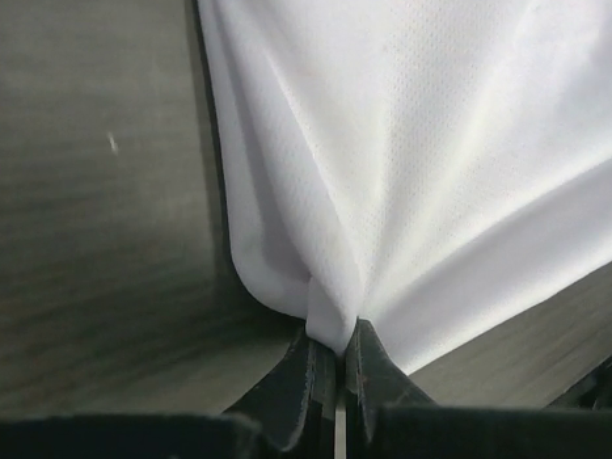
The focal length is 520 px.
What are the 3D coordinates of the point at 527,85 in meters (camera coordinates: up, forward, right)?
(0.046, 0.162, 0.071)

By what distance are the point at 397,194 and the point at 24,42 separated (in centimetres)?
9.2

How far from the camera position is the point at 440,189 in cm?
15.0

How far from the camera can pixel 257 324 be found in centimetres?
14.1

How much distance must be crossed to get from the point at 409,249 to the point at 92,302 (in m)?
0.085

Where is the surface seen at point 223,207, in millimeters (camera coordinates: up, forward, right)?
(5, 126, -19)

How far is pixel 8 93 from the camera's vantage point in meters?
0.094

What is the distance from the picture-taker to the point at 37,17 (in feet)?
0.309

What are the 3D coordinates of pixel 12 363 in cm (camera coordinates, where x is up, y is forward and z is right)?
(-2.7, 10.6, -5.9)

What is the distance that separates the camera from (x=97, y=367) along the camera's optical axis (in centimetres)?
11.7

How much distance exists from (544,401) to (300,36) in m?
0.265

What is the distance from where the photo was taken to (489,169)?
0.160 meters

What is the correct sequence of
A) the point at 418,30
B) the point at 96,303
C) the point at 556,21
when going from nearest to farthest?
the point at 96,303 < the point at 418,30 < the point at 556,21

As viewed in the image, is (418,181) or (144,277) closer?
(144,277)

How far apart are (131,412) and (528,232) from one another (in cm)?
13.3

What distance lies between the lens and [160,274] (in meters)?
0.120

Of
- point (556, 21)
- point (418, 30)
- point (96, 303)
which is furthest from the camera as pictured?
point (556, 21)

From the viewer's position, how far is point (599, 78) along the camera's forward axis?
0.174 meters

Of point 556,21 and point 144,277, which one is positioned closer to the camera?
point 144,277

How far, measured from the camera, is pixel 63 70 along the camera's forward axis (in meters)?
0.099

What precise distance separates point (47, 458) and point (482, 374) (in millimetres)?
227

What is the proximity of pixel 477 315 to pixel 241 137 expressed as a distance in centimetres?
9.2
